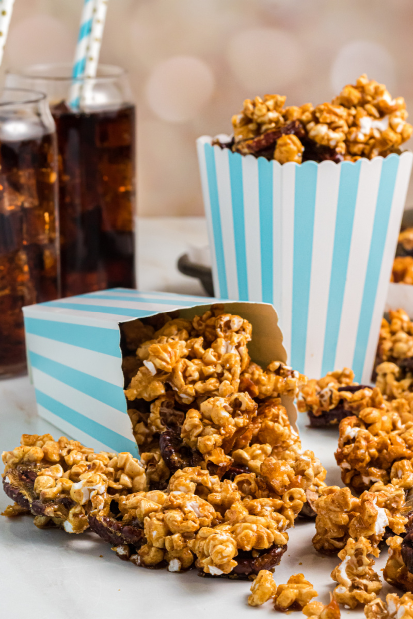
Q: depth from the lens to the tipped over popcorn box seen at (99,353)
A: Roughly 48.6 cm from the viewpoint.
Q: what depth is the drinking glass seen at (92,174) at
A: Maybe 60.6 cm.
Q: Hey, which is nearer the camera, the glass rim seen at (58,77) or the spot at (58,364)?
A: the spot at (58,364)
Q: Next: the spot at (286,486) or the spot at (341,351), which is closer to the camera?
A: The spot at (286,486) is closer to the camera.
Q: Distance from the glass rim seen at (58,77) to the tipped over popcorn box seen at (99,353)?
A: Roughly 18.5 cm in a straight line.
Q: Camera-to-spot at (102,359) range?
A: 48.5 cm.
